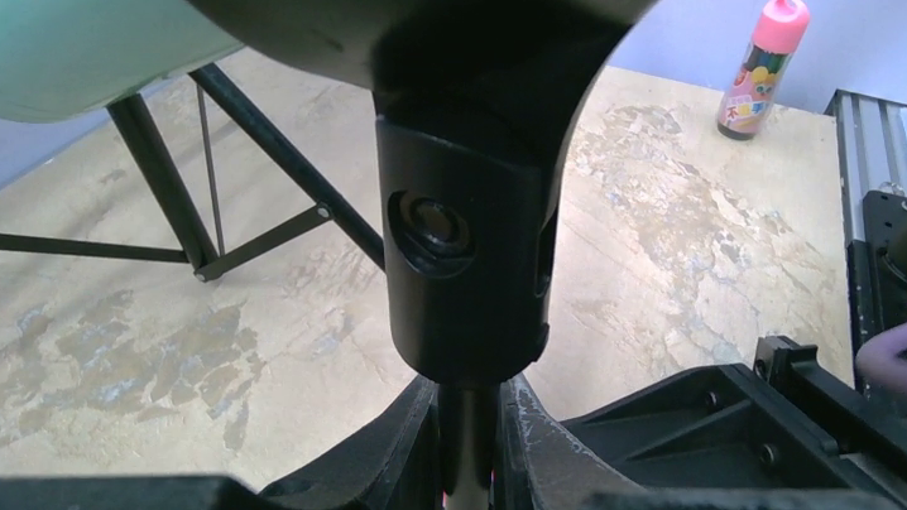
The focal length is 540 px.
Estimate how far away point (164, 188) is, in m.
0.332
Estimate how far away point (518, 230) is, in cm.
8.0
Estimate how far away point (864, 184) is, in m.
0.525
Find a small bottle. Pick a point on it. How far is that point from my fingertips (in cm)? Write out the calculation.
Where the fingertips would meet: pixel (473, 382), depth ≈ 14.8 cm
Small bottle: pixel (786, 14), depth ≈ 47.9 cm
Forward = object depth - fingertip depth = 47.9 - 14.8 = 33.1 cm
Right of the fingertips ≈ 26.1 cm
Down from the fingertips ≈ -27.1 cm
Distance = sqrt(forward^2 + right^2 + down^2) = sqrt(33.1^2 + 26.1^2 + (-27.1)^2) = 50.1 cm
